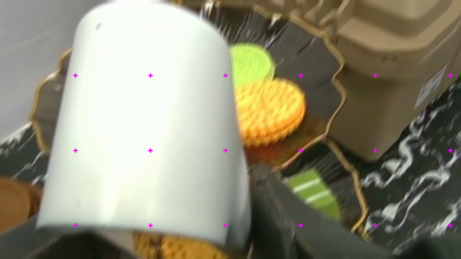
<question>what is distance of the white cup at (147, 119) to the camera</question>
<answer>around 10.2 cm</answer>
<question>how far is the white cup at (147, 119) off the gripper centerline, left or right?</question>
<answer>left by 0.7 cm</answer>
